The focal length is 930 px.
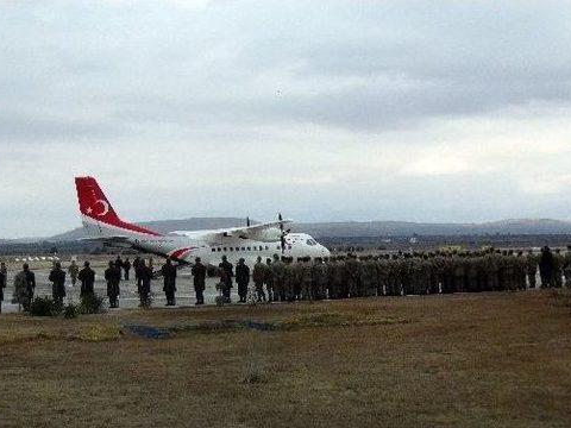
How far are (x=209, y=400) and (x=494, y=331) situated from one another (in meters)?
8.10

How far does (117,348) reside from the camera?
57.5ft

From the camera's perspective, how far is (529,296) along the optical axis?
2679 cm

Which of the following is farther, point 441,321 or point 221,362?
point 441,321

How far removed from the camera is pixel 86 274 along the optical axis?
27.6 metres

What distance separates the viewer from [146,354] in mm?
16611

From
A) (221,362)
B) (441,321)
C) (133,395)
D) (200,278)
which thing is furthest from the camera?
(200,278)

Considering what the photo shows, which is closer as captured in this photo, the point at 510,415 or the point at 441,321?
the point at 510,415

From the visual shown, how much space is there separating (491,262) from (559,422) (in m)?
20.2

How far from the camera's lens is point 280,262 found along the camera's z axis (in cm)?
2870

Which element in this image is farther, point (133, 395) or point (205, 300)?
point (205, 300)

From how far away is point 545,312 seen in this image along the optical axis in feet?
70.7

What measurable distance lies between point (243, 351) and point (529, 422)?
7354 millimetres

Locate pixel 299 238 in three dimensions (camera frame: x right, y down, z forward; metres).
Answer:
(0.68, 1.22, 46.58)

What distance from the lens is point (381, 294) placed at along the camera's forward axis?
1174 inches

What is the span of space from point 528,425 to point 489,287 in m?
20.6

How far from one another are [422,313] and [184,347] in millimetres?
7450

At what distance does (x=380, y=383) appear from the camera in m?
12.9

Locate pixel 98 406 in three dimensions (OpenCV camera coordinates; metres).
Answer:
(-2.38, 2.44, 11.72)

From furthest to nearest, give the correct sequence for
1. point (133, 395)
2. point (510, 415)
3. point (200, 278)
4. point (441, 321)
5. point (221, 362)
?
point (200, 278) > point (441, 321) > point (221, 362) > point (133, 395) > point (510, 415)

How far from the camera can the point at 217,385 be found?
42.7ft

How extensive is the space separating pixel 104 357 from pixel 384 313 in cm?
880

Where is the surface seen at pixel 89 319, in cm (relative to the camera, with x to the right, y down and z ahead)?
(-488, 263, 2302)
